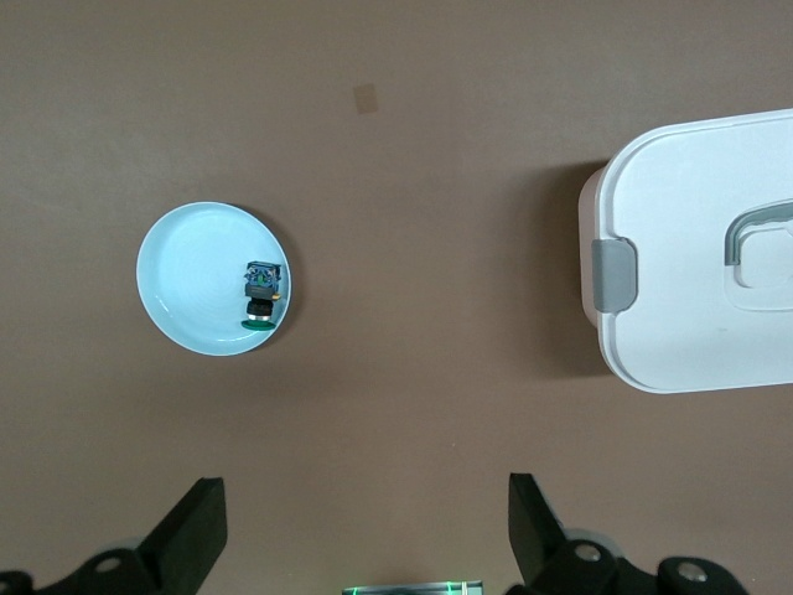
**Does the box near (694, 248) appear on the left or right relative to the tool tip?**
Right.

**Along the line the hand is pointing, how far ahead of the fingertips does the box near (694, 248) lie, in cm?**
25.1 centimeters.

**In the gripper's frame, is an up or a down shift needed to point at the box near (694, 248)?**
Up.

